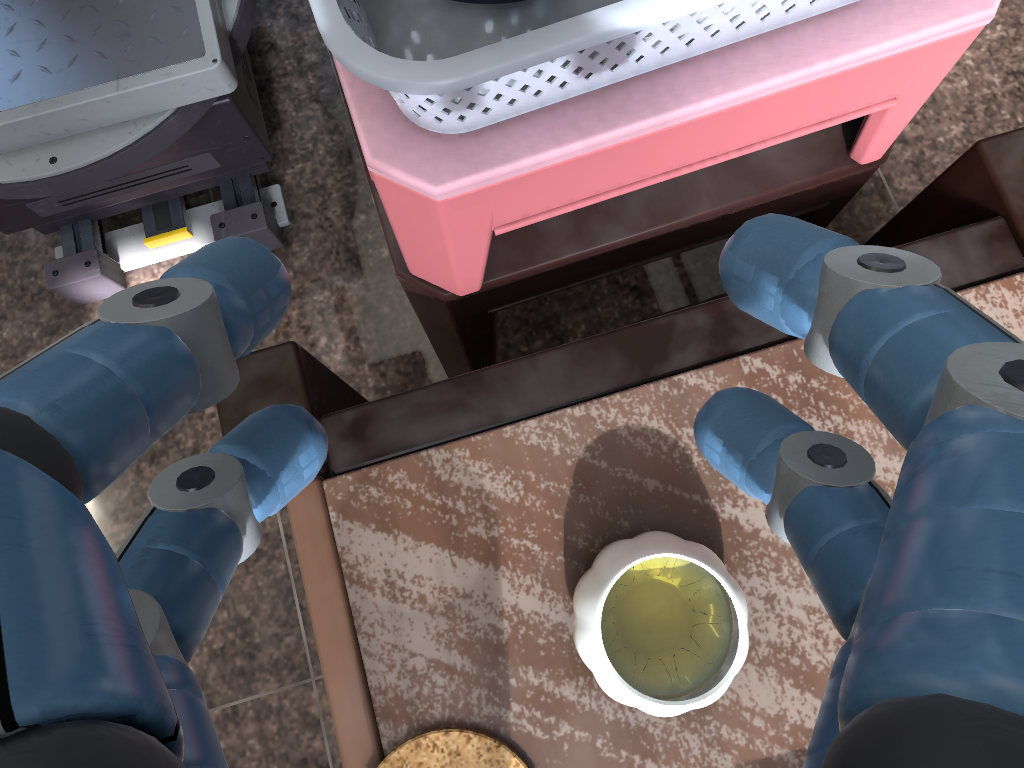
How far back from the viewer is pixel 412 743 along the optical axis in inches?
13.67

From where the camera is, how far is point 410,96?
0.996ft

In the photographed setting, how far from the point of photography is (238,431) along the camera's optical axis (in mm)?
134

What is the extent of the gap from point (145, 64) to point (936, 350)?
778 millimetres

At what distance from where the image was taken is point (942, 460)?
0.066 m

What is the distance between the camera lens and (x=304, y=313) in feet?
2.958

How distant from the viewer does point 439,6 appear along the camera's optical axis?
353mm

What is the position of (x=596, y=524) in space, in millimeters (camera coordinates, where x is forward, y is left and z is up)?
(374, -46, -77)

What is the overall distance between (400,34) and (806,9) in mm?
203

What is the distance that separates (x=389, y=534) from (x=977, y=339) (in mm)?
332

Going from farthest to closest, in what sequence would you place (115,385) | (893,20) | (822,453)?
1. (893,20)
2. (822,453)
3. (115,385)

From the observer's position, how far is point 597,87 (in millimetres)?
340

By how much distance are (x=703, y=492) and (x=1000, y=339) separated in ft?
0.998

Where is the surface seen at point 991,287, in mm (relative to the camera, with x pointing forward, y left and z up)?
(395, -278, 56)

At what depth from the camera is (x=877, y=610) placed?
0.055 m

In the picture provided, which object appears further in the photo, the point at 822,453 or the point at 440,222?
the point at 440,222

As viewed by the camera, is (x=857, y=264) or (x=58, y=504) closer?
(x=58, y=504)

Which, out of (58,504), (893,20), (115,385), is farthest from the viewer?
(893,20)

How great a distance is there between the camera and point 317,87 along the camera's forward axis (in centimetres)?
97.8

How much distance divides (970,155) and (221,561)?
1.589ft

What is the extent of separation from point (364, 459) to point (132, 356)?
30.6 cm

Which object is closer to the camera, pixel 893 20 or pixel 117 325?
pixel 117 325

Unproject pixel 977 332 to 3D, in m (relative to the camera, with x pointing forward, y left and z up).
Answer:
(0.083, -0.056, 0.006)
